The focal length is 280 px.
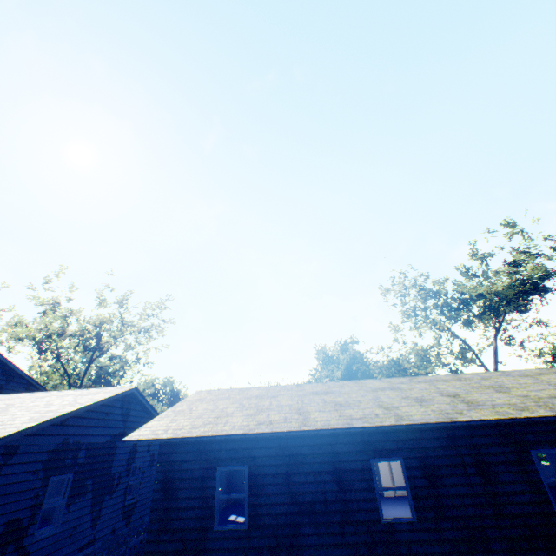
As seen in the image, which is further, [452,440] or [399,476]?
[399,476]

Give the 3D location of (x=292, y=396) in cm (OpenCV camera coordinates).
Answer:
(64, 531, 1245)

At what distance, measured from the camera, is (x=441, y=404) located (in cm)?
978

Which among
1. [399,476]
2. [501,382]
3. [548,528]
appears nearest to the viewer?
[548,528]

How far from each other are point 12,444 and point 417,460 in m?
12.1

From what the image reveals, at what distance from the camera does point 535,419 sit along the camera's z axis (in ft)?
26.7

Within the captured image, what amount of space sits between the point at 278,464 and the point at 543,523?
771 centimetres

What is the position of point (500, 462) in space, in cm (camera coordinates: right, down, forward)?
(697, 577, 870)

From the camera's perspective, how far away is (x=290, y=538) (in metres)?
8.20

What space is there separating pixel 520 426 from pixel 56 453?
15452 mm

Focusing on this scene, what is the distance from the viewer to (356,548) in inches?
314

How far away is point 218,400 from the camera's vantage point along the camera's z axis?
41.5 ft

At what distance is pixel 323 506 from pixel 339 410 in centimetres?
278

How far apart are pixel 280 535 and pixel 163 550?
350 centimetres

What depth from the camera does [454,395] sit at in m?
10.7

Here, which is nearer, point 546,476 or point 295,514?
point 295,514

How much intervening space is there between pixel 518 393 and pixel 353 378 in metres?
67.2

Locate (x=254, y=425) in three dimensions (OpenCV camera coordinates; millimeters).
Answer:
(-779, 4800, 9062)

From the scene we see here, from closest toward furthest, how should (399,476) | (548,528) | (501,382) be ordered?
(548,528), (501,382), (399,476)

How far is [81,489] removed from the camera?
10.2 m

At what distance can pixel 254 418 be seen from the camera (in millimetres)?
9773

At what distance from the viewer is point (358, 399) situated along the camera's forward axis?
11234mm

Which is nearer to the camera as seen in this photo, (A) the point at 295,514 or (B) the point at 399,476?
(A) the point at 295,514
